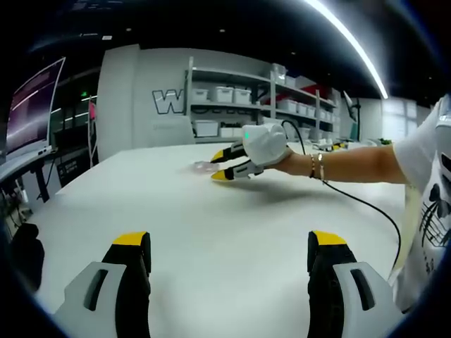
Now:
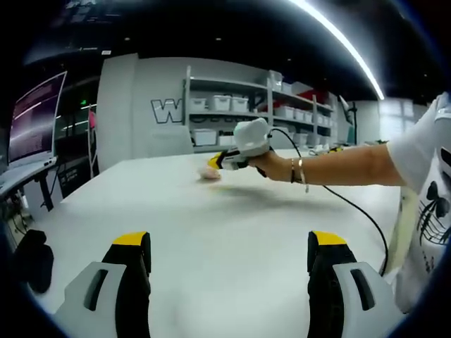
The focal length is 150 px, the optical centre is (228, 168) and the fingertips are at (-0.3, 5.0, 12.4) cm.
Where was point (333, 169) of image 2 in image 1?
[339, 166]
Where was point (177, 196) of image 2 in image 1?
[178, 188]
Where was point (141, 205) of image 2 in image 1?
[140, 196]
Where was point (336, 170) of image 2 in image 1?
[342, 168]
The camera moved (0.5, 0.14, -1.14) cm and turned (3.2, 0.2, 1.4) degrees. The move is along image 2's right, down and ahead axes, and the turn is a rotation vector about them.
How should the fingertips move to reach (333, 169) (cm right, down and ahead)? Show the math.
Same point in image 1: (339, 166)
Lens distortion: too large to triangulate
Depth by eye ≈ 24.0 cm
Right of the camera ≈ 20.7 cm
Down from the camera ≈ 0.1 cm
Offset = (right, down, depth) - fingertips = (20.7, 0.1, 24.0) - (-0.3, 5.0, 12.4) = (21.0, -4.9, 11.6) cm
Between the fingers? no
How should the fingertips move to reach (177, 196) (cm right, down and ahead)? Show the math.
Same point in image 1: (178, 188)
Lens distortion: small
Corrected for the turn = (178, 188) rotated by (-3.2, -0.2, -1.4) degrees = (178, 198)
Disparity in y = 198 - 196 = 2 px, too small to triangulate
Depth by eye ≈ 35.4 cm
Right of the camera ≈ -12.5 cm
Down from the camera ≈ 6.8 cm
Offset = (right, down, depth) - fingertips = (-12.5, 6.8, 35.4) - (-0.3, 5.0, 12.4) = (-12.2, 1.8, 23.0) cm
Between the fingers? no
